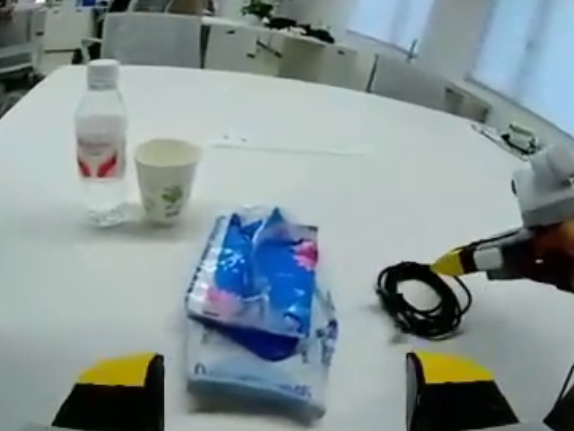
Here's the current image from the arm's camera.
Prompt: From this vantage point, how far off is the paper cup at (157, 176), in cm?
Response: Approx. 31.8 cm

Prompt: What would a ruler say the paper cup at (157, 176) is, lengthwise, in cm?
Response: Approx. 9.4 cm

